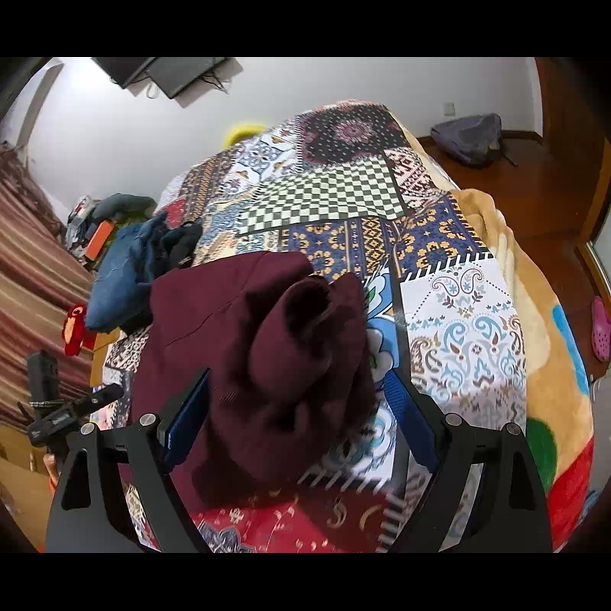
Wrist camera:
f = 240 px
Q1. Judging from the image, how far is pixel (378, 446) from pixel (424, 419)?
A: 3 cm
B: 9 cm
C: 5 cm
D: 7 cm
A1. D

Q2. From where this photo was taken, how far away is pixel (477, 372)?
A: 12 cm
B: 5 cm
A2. A

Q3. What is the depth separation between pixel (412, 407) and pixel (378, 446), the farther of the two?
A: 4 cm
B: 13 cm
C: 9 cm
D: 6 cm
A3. A

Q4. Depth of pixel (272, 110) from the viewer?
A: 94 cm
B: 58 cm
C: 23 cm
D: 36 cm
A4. A

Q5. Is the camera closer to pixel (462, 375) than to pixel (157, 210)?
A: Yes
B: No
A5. A

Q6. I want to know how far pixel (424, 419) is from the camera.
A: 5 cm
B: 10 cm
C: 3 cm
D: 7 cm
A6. D

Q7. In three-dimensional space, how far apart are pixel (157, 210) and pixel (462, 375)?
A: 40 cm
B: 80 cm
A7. B

